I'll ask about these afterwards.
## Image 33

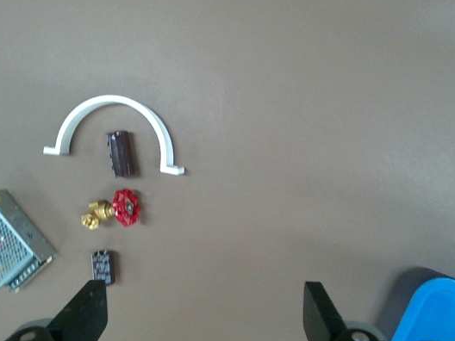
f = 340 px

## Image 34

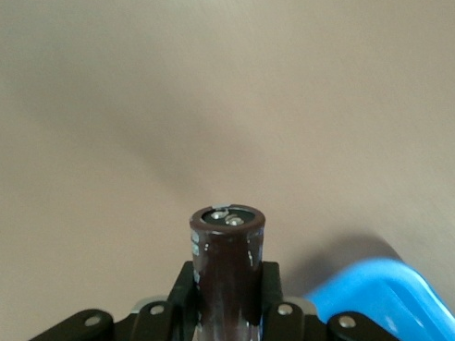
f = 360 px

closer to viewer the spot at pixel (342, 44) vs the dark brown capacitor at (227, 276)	the dark brown capacitor at (227, 276)
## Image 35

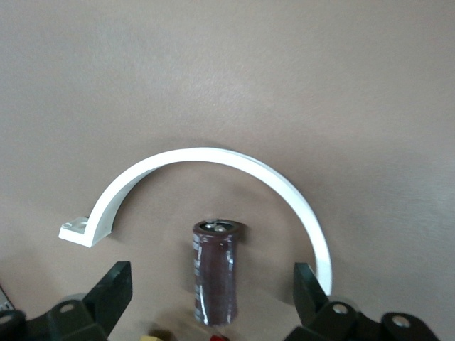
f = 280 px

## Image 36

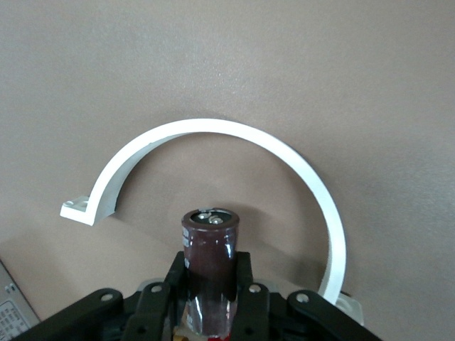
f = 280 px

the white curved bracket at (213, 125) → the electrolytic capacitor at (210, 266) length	7.4 centimeters
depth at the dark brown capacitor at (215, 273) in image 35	16.8 centimeters
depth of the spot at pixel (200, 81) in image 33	45.1 centimeters
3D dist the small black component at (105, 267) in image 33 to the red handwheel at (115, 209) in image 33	9.7 centimeters
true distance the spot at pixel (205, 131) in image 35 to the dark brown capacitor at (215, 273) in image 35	9.1 centimeters
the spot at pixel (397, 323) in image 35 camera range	9.4 centimeters
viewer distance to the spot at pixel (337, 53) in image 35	16.4 centimeters
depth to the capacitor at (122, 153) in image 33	44.9 centimeters
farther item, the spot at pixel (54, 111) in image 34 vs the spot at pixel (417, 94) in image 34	the spot at pixel (54, 111) in image 34
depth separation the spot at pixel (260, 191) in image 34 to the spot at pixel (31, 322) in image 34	5.5 centimeters
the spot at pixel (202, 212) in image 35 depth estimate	19.2 centimeters
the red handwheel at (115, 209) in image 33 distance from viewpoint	43.2 centimeters
